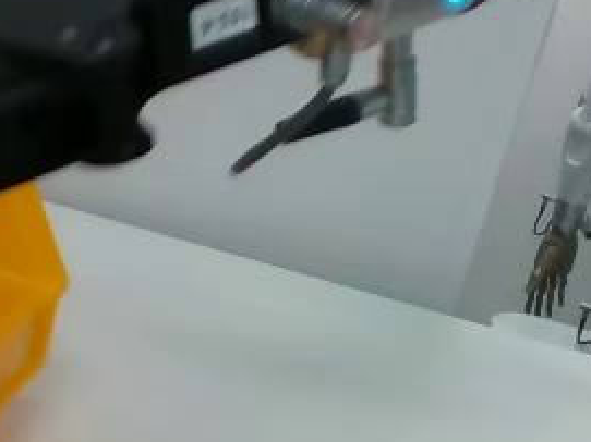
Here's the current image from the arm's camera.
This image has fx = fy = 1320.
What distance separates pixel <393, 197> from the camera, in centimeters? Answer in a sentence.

Looking through the camera, pixel <393, 197> is about 82.1 cm away.

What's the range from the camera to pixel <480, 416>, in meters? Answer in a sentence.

Along the camera's viewing axis, pixel <480, 416> is 0.657 m out.

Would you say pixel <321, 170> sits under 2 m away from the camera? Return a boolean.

True

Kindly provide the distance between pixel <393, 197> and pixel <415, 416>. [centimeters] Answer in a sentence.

The Euclidean distance from pixel <393, 197> to pixel <415, 416> measures 21.3 cm.

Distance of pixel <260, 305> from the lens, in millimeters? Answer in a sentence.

Pixel <260, 305> sits 728 mm from the camera.

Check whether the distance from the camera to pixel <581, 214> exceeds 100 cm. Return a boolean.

True

